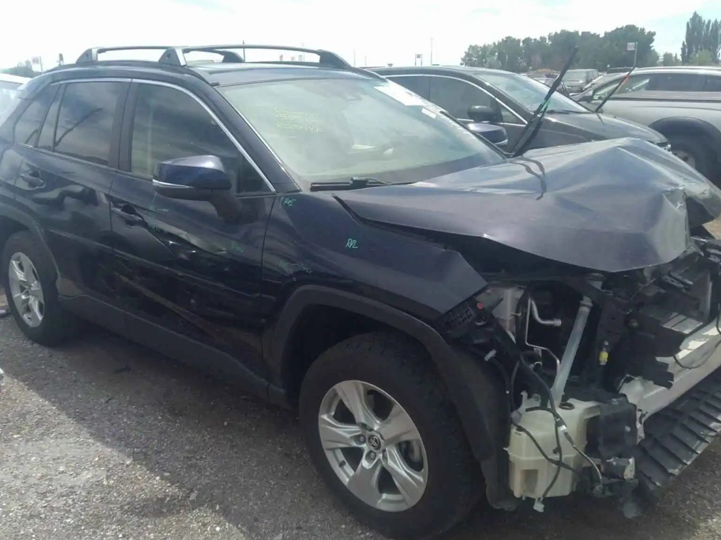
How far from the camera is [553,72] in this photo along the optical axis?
17.6 meters

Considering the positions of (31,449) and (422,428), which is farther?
(31,449)

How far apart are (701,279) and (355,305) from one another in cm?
157

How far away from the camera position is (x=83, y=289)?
3.95 m

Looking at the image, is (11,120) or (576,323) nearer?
(576,323)

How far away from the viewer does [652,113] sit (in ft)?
33.0

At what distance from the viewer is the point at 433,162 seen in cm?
339

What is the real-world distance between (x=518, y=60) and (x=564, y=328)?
37172 mm

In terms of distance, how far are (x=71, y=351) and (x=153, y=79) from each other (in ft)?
6.69

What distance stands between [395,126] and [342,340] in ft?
4.43

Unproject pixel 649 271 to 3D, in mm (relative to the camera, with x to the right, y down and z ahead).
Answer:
(1099, 5, 2666)

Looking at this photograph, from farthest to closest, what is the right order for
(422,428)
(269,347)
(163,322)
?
(163,322)
(269,347)
(422,428)

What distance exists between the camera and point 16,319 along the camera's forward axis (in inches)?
186

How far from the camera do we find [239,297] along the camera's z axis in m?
2.99

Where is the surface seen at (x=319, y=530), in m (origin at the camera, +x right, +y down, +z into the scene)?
(-0.17, 1.08, 2.80)

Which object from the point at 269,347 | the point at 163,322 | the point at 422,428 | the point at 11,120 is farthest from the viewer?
the point at 11,120

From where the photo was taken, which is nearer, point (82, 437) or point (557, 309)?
point (557, 309)

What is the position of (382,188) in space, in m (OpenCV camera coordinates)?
(0.09, -0.34, 2.82)

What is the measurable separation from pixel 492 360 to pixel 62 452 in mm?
2284

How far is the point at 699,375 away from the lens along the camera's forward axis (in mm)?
2977

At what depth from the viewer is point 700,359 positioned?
9.52 ft

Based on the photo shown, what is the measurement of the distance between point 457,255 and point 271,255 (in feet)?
2.74

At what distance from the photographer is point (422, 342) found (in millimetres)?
2385
